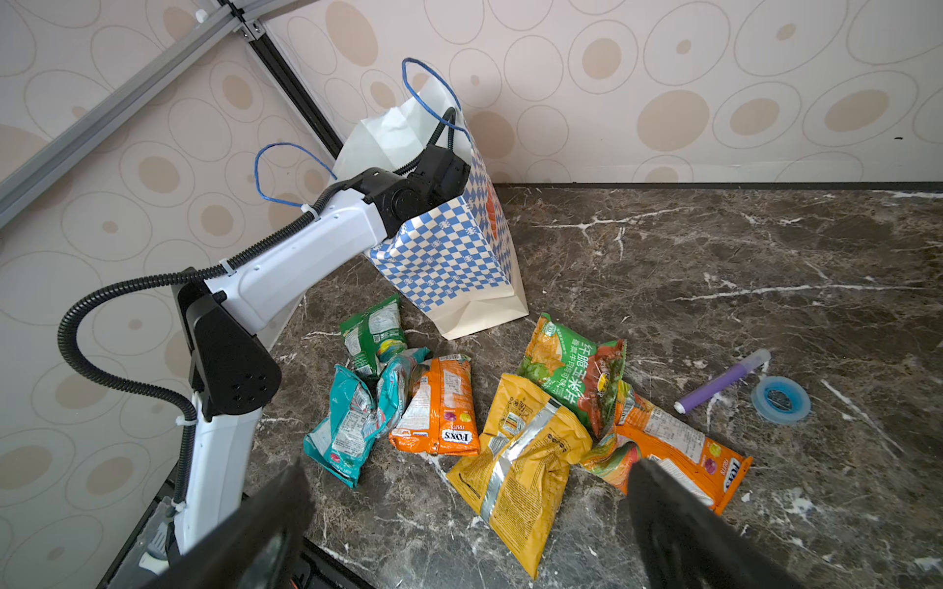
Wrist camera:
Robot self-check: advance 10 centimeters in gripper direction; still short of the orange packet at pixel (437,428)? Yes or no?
yes

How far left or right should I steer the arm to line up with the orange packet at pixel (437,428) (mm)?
left by 49 millimeters

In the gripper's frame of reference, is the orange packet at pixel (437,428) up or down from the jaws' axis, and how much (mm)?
down by 286 millimeters

